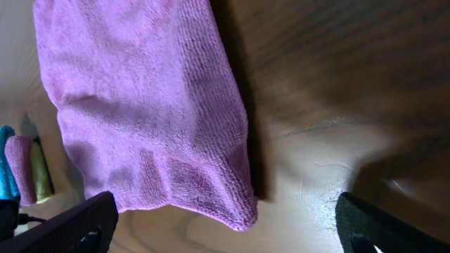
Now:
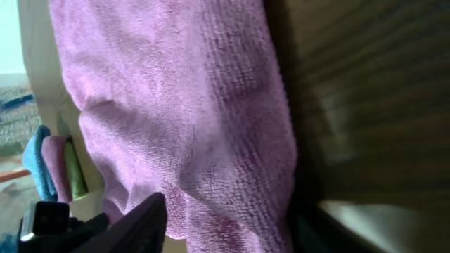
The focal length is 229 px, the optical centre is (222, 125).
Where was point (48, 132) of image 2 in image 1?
[12, 132]
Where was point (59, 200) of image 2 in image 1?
[21, 201]
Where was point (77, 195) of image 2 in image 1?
[43, 195]
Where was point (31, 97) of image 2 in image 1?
out of view
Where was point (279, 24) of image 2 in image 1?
[235, 31]
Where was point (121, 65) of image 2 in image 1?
[108, 64]
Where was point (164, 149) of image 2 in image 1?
[147, 124]
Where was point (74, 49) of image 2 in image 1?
[57, 49]
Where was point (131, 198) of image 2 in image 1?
[109, 183]
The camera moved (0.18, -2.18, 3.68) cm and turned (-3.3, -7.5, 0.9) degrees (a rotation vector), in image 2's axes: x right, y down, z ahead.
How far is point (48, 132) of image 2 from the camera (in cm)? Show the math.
In image 1: (12, 132)
Lens distortion: small
Without the rotation = (12, 132) rotated by (3.3, 7.5, -0.9) degrees = (62, 121)
Disparity in x = 62 − 48 = 14 px
Pixels from centre = 62 − 222 = -160 px
Depth = (focal length × move right − pixels from centre × move ahead) ÷ disparity = (229 × 0.18 − (-160) × 3.68) ÷ 14 = (41.22 − (-588.8)) ÷ 14 = 630.02 ÷ 14 = 45.0 cm
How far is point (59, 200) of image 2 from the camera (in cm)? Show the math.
In image 1: (21, 201)
Lens distortion: small
Without the rotation = (21, 201) rotated by (3.3, 7.5, -0.9) degrees = (72, 183)
Disparity in y = 183 − 200 = -17 px
Pixels from centre = 183 − 125 = 58 px
Depth = (focal length × move down − pixels from centre × move ahead) ÷ disparity = (229 × (-2.18) − 58 × 3.68) ÷ (-17) = (-499.22 − 213.44) ÷ (-17) = -712.66 ÷ (-17) = 41.9 cm
